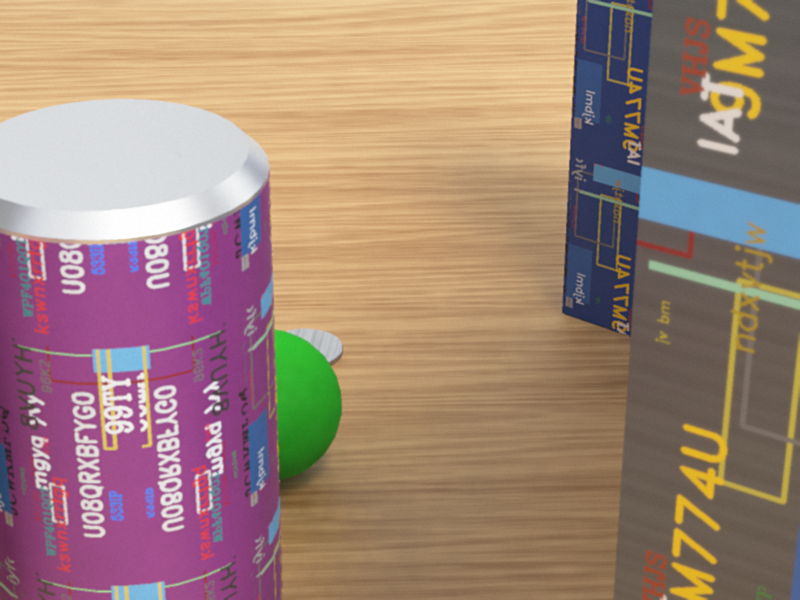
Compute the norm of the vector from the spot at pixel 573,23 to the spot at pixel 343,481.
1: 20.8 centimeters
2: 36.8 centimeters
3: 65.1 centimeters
2
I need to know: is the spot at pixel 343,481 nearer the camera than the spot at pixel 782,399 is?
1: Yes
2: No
2
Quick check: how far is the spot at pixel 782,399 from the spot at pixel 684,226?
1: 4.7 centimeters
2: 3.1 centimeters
2
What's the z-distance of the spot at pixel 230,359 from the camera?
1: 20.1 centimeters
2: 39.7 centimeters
2
